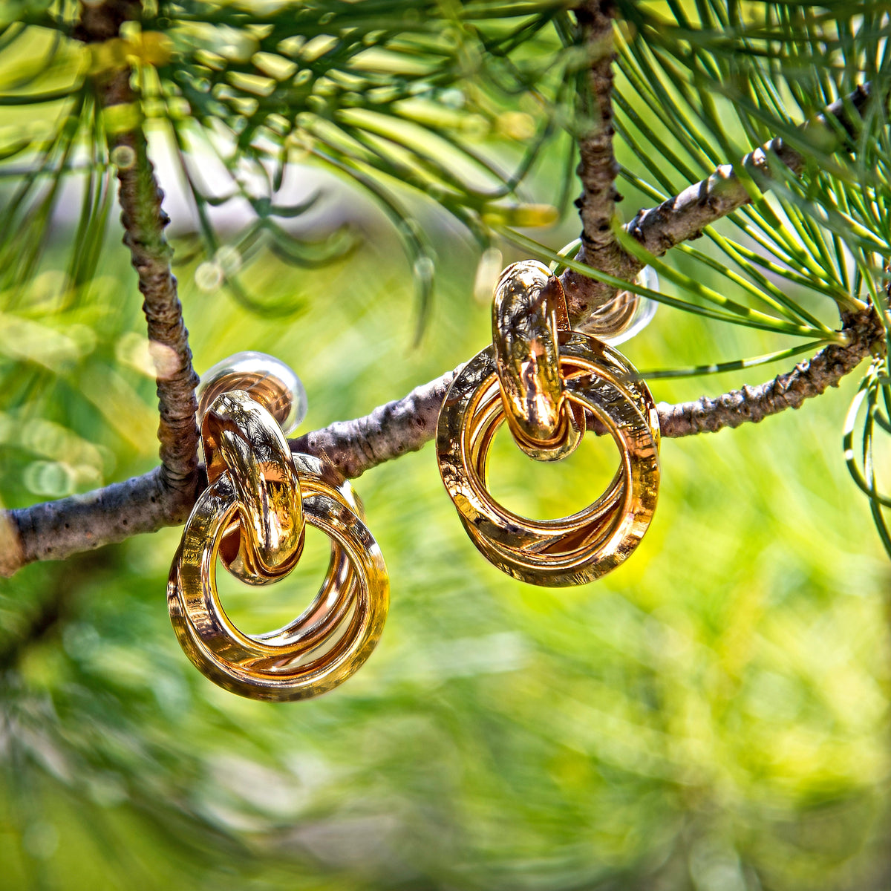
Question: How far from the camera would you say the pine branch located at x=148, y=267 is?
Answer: Roughly 13.9 cm.

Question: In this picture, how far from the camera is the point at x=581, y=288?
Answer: Roughly 15.2 cm.

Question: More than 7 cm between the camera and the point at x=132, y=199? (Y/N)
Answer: Y

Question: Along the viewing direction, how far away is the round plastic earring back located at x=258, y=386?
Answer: The depth is 15.8 cm.

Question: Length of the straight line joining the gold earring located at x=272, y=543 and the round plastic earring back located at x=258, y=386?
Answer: About 2.5 cm.

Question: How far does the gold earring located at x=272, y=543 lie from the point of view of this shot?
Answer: Roughly 14.2 cm.

